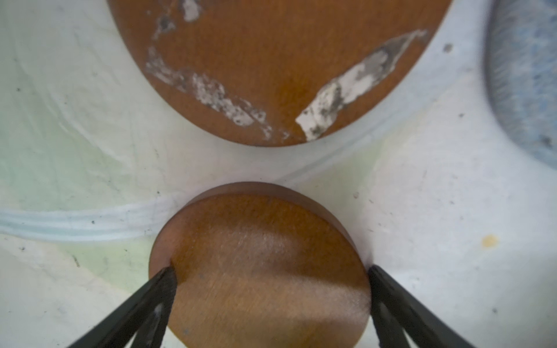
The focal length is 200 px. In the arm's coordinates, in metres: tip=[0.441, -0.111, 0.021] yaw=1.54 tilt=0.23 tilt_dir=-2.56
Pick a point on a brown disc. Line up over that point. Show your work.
Brown disc: at (273, 283)
Where the gripper would land: (269, 280)
Error right in the image ~ 0.003 m
Error up in the image ~ 0.002 m
Image right, in the arm's axes = (cos(yaw), sin(yaw)) = (cos(1.54), sin(1.54)) = (0.031, 1.000)
Image up, in the arm's axes = (-sin(yaw), cos(yaw)) = (-1.000, 0.031)
Move = error right * image right + error up * image up = 0.003 * (0.031, 1.000) + 0.002 * (-1.000, 0.031) = (-0.002, 0.003) m
Target = tip + move = (0.441, -0.111) + (-0.002, 0.003) = (0.439, -0.108) m
Length of the move = sqrt((-0.002)**2 + 0.003**2) = 0.004 m
Lined up before the move (within 0.02 m)? 0.004 < 0.02, so yes
